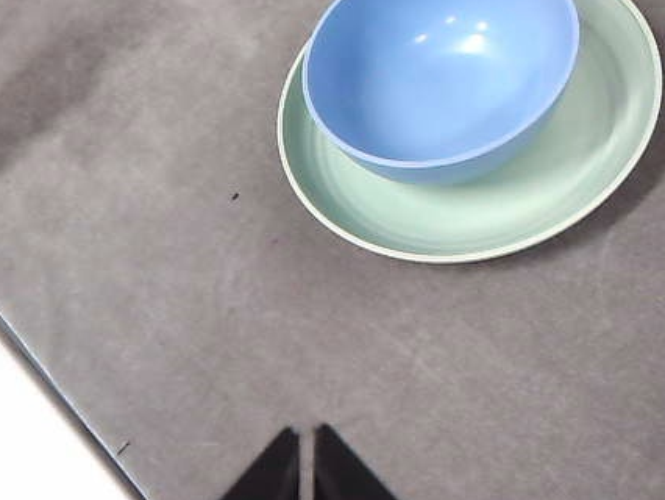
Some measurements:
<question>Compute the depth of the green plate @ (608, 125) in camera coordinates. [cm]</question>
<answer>37.1 centimeters.</answer>
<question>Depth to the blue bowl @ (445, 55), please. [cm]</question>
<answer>41.1 centimeters.</answer>
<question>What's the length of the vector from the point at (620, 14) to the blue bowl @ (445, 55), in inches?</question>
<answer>3.6 inches.</answer>
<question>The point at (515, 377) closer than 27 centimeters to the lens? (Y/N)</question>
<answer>N.</answer>
